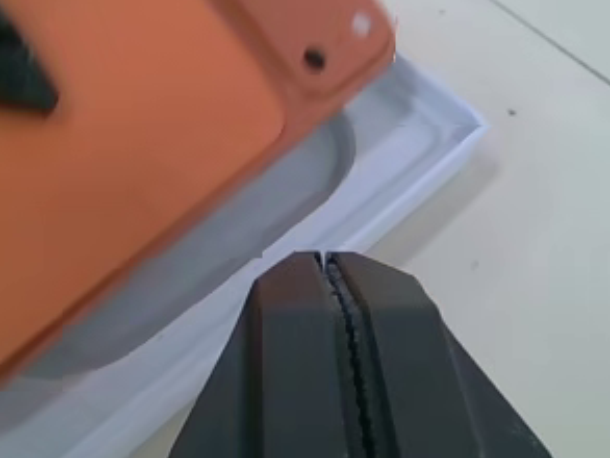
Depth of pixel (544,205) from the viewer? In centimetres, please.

~23.5 cm

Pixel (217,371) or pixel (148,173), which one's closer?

pixel (217,371)

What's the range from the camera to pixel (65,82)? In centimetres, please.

~16.6 cm

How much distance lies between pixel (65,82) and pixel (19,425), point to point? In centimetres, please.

~7.2 cm

